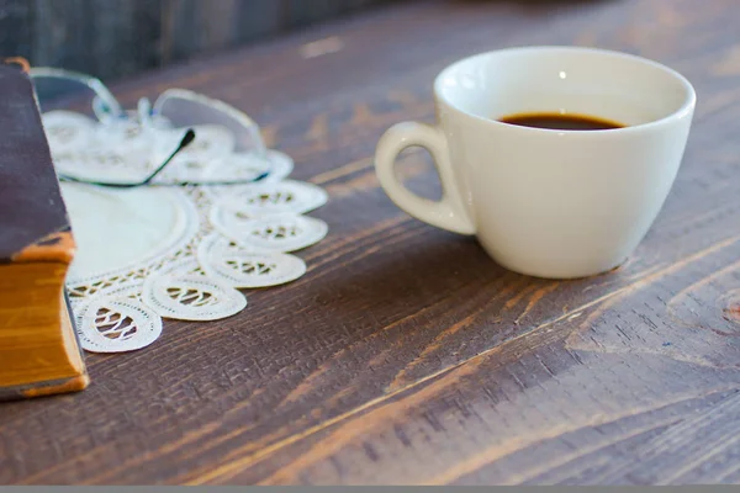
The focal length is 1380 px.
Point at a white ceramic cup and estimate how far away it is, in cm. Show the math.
Position in the image: (548, 168)
Edges: (378, 175), (686, 138)
Apparent size = √((686 - 378)² + (175 - 138)²) = 310 px
Real size ≈ 10.7 cm
Depth = focal length × real size / apparent size = 1380 × 10.7 / 310 = 47.6 cm
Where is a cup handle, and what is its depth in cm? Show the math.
Position in the image: (442, 160)
Edges: (391, 127), (460, 233)
Apparent size = √((460 - 391)² + (233 - 127)²) = 126 px
Real size ≈ 4.5 cm
Depth = focal length × real size / apparent size = 1380 × 4.5 / 126 = 49.3 cm
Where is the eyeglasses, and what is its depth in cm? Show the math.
Position in the image: (159, 120)
Edges: (33, 85), (290, 167)
Apparent size = √((290 - 33)² + (167 - 85)²) = 270 px
Real size ≈ 11.7 cm
Depth = focal length × real size / apparent size = 1380 × 11.7 / 270 = 59.8 cm
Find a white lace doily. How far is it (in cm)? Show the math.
Position in the image: (174, 221)
Edges: (75, 238), (324, 194)
Apparent size = √((324 - 75)² + (238 - 194)²) = 253 px
Real size ≈ 9.4 cm
Depth = focal length × real size / apparent size = 1380 × 9.4 / 253 = 51.3 cm
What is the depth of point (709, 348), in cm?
44.8
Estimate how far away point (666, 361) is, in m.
0.442
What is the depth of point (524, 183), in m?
0.459
